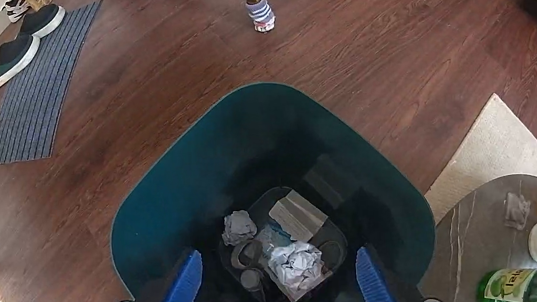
Leave the rightmost of the two items and take the other. Which one gets taken, the grey paper ball or the crumpled tissue?
The grey paper ball
Say someone nudges the crumpled tissue straight away from the middle of the picture. Would it slide right or left?
Right
